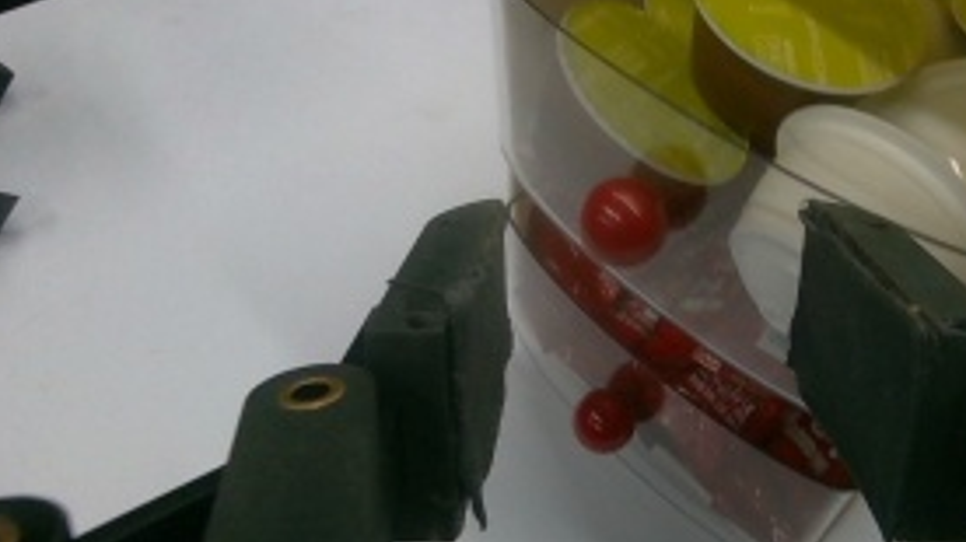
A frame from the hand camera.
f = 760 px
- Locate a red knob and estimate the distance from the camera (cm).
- (624, 218), 14.5 centimeters
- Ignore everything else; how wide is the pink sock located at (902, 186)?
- I can't tell, because I don't see any pink sock.
